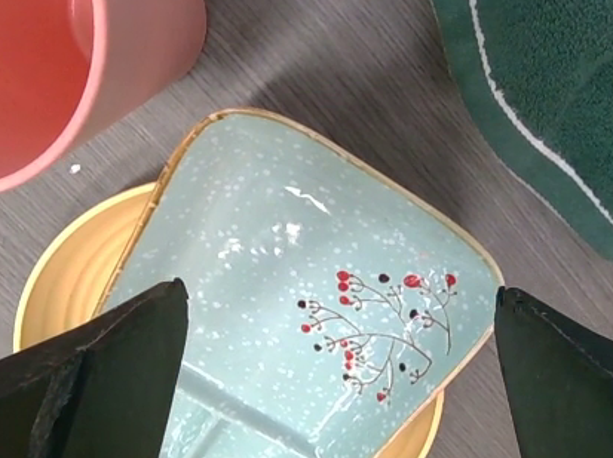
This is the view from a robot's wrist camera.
Does the pink cup at (31,15) have to be pushed rightward to align with the gripper, assuming the gripper remains in place? Reply YES or NO.

YES.

In image coordinates, is the end effector's position right of the tan plate at (66,285)? Reply YES or NO.

YES.

Is a 4 cm forward movement of the gripper going to undershoot the tan plate at (66,285) with the fingertips? Reply YES or NO.

YES.

